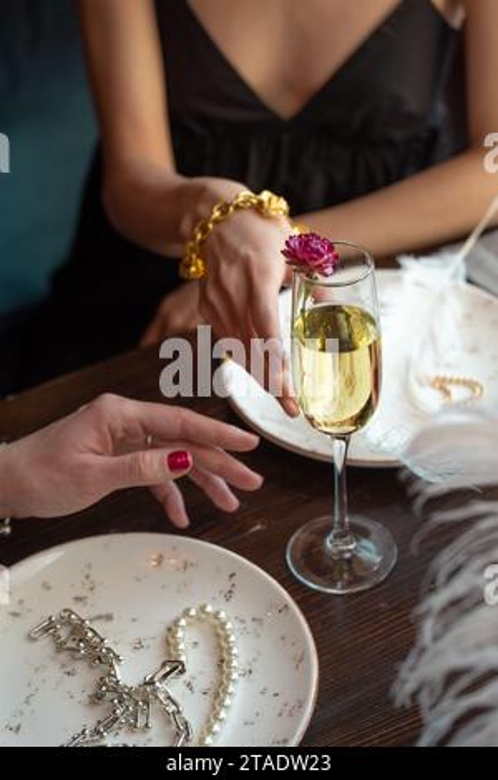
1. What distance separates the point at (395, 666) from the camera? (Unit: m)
Around 0.852 meters.
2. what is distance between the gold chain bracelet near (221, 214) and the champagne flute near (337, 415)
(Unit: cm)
Roughly 27.3 centimeters.
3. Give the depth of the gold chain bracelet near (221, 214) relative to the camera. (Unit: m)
1.111 meters.
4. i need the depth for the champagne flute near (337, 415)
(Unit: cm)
Roughly 88.5 centimeters.
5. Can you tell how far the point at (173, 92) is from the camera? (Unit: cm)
141.4 centimeters, roughly.
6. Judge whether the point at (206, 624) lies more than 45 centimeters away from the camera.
Yes
